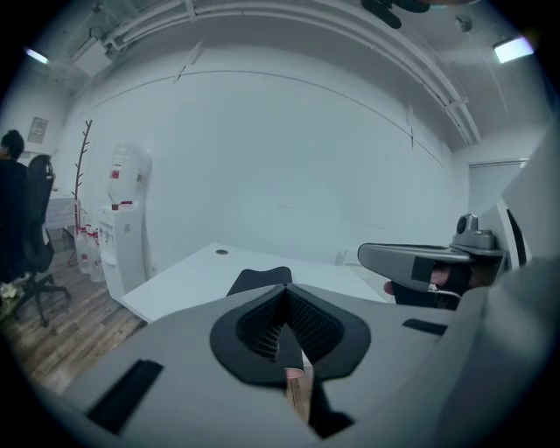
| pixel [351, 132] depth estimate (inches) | 34.4 |
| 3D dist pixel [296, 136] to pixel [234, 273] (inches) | 36.7 |
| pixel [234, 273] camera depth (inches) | 20.0 |
